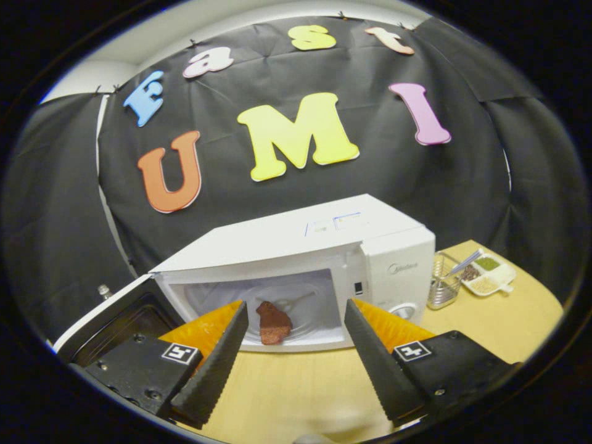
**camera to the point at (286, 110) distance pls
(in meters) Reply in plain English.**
About 0.566m from the camera.

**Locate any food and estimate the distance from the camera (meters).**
(273, 322), 0.324m

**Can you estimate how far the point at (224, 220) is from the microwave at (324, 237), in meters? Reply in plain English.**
Best guess: 0.494m.

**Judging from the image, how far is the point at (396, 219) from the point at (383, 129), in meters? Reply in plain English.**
It comes to 0.488m.

